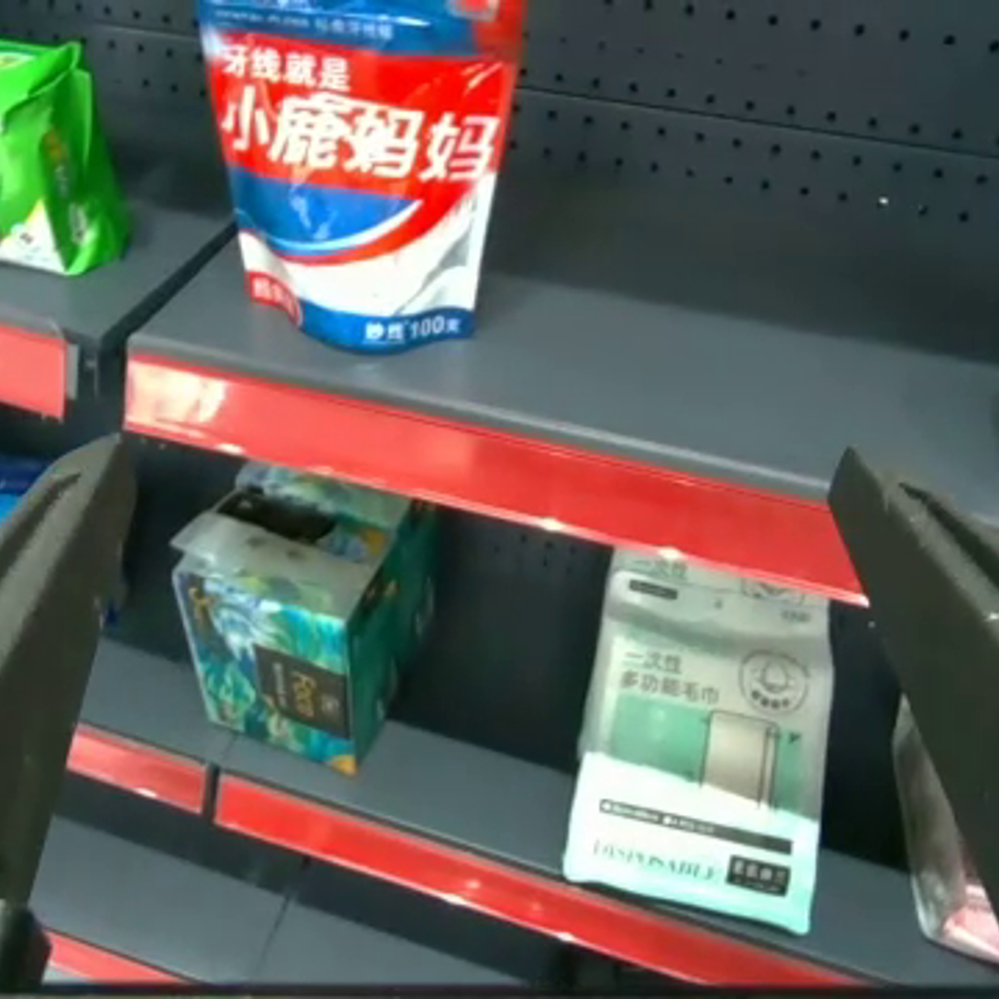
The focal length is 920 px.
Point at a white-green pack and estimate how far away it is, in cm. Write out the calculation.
Location: (695, 814)
Edge pixels: (584, 722), (823, 756)
Size in the image = √((823 − 584)² + (756 − 722)²) = 241 px
True size ≈ 16.8 cm
Distance = focal length × true size / size in the image = 920 × 16.8 / 241 = 64.1 cm
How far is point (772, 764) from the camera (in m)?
0.639
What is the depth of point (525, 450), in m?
0.402
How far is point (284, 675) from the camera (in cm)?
62.7
